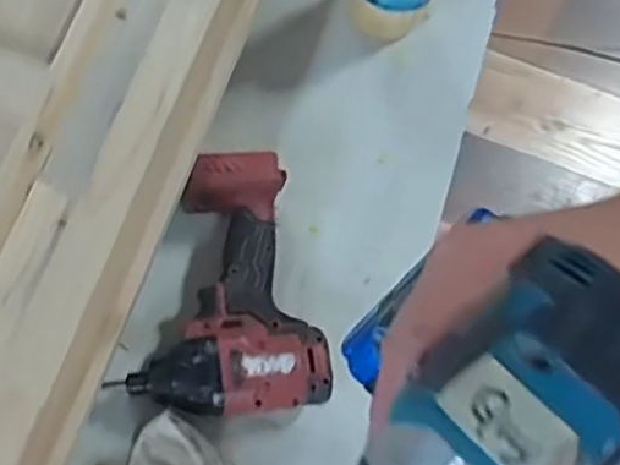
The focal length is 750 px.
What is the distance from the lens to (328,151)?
2.174 ft

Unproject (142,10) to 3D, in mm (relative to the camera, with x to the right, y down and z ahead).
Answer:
(-127, -168, 565)

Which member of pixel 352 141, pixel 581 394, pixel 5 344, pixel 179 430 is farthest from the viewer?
pixel 352 141

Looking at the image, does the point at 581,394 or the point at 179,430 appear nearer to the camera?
the point at 581,394

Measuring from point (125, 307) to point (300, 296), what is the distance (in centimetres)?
15.9

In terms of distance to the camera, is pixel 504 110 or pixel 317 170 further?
pixel 504 110

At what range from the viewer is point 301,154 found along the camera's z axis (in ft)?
2.148

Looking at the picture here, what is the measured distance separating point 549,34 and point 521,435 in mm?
1550

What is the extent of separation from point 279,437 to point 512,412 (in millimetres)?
390

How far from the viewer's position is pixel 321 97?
67.2 centimetres

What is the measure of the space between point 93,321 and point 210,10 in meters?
0.254

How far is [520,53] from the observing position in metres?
1.618

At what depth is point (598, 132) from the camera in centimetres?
158.7

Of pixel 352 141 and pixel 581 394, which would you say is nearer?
pixel 581 394

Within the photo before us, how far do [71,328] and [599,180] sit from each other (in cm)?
126.3

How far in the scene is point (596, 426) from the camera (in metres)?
0.217

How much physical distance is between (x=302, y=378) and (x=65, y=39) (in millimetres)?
304

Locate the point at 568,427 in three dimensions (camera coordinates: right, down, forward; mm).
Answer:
(68, 53, 215)

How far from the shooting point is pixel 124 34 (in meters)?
0.558

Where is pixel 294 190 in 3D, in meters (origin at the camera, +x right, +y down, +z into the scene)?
(-0.015, -0.035, 0.643)

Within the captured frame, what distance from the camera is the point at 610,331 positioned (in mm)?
215

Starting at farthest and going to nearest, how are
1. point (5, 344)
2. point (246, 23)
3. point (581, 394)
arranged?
point (246, 23) > point (5, 344) > point (581, 394)

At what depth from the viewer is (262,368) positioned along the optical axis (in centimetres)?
53.6
